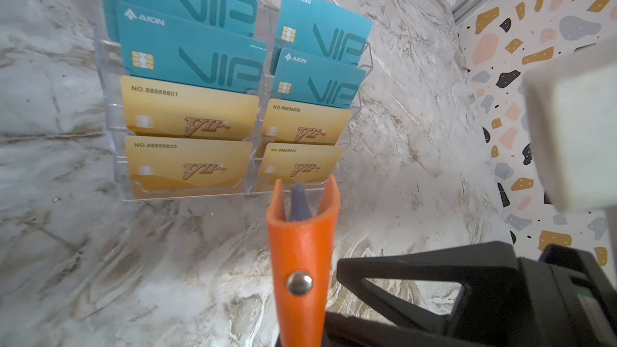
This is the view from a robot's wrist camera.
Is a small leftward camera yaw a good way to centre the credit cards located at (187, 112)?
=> yes
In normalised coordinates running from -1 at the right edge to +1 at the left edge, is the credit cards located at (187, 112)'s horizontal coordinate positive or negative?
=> positive
